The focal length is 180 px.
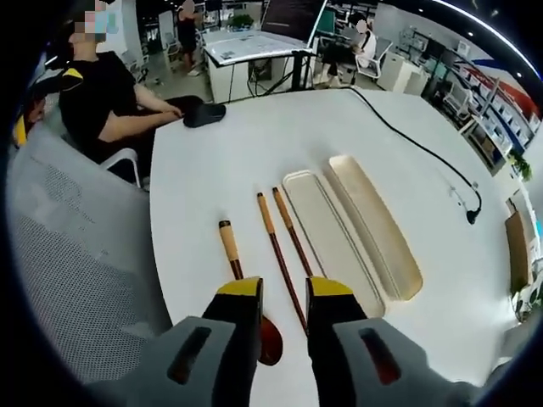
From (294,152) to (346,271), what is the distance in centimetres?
21.3

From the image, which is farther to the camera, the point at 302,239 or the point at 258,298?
the point at 302,239

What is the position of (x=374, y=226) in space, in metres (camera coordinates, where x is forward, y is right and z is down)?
(0.230, 0.135, 0.038)

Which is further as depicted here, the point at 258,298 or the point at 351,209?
the point at 351,209

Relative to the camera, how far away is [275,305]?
0.184 metres

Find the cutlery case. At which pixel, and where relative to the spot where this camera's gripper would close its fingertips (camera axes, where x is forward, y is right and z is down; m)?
(339, 237), offset (0.103, 0.070, -0.004)

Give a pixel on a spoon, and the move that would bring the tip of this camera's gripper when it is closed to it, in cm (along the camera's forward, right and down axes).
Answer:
[232,250], offset (7.9, -7.0, 0.6)

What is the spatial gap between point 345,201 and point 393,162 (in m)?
0.172

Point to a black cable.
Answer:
(425,148)

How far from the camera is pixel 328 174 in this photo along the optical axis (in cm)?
28.6

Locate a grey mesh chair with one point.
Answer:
[77, 262]

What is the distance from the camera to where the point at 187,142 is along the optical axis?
316 mm

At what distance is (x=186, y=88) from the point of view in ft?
6.643

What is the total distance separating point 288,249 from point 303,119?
282 millimetres

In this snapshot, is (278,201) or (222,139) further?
(222,139)

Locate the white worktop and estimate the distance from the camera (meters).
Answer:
[254, 144], 0.315 meters

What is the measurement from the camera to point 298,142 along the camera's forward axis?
0.323 metres

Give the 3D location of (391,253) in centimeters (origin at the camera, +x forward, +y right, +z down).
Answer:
(20.7, 15.6, 7.4)

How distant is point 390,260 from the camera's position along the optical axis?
204mm

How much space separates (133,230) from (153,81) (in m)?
4.052

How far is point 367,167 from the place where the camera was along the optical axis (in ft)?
0.985

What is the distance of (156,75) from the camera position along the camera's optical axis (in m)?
2.554
